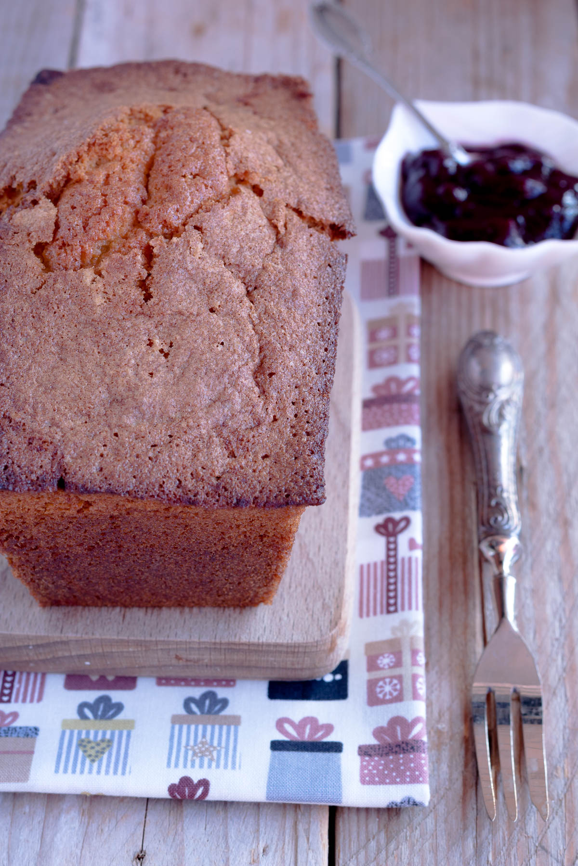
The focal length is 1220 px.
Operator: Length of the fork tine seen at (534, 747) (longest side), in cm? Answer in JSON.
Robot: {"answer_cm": 4.1}
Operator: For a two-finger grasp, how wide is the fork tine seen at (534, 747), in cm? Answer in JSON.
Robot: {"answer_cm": 0.6}
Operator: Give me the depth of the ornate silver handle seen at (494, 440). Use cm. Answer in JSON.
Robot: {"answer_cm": 42.0}
